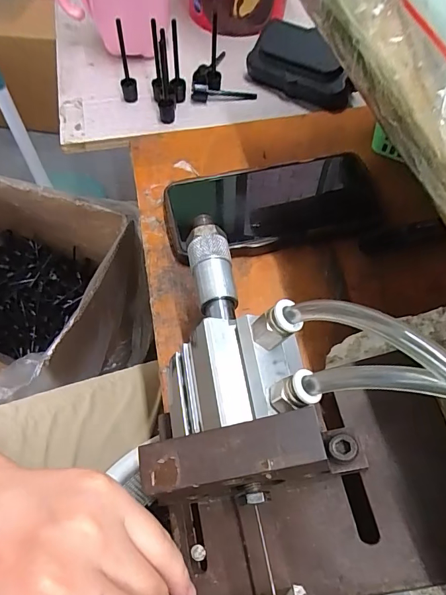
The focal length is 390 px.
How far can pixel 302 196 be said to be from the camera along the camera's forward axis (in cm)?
48.2

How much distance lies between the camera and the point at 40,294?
2.901ft

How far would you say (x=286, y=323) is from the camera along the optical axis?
0.531 feet

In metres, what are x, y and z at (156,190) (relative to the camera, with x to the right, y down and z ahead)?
(-0.059, -0.084, 0.355)

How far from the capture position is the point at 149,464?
0.141 meters

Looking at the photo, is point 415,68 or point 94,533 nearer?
point 94,533

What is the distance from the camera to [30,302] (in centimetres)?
87.5

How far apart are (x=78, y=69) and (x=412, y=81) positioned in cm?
37.7

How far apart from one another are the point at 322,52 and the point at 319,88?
0.084 feet

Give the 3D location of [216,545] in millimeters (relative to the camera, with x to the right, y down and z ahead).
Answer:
(-3, 129, 180)

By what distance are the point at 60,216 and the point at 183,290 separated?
57.3 cm

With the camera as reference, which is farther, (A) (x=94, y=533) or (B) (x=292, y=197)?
(B) (x=292, y=197)

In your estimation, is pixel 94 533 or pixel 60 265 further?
pixel 60 265

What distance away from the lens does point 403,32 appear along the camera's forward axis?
201 millimetres

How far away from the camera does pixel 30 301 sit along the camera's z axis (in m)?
0.877

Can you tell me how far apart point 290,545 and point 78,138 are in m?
0.385

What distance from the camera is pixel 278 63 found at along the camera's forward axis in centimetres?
42.7

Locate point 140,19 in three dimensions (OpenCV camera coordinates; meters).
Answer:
(-0.090, -0.280, 0.473)

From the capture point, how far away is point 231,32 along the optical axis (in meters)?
0.486

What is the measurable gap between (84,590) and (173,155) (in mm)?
344

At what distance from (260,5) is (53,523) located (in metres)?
0.504

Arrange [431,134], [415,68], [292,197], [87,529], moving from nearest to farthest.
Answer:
[87,529] → [431,134] → [415,68] → [292,197]

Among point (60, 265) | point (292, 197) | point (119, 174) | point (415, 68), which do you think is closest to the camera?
point (415, 68)
